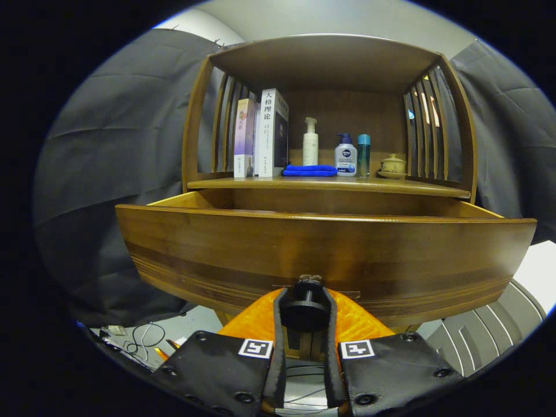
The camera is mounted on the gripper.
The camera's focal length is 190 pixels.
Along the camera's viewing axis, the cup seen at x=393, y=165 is 0.442 meters out.
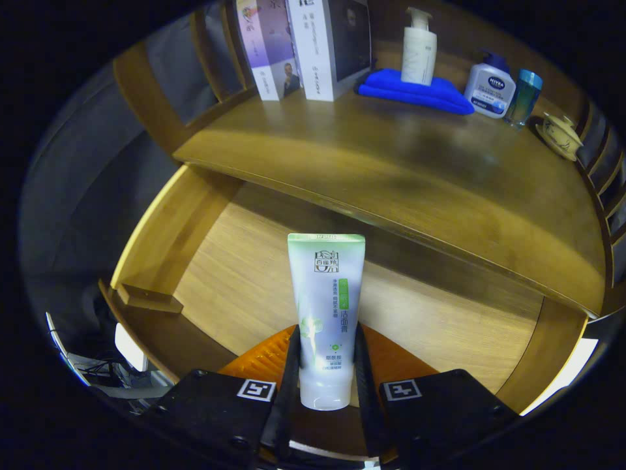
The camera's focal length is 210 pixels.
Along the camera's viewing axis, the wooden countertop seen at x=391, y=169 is 0.139 meters out.
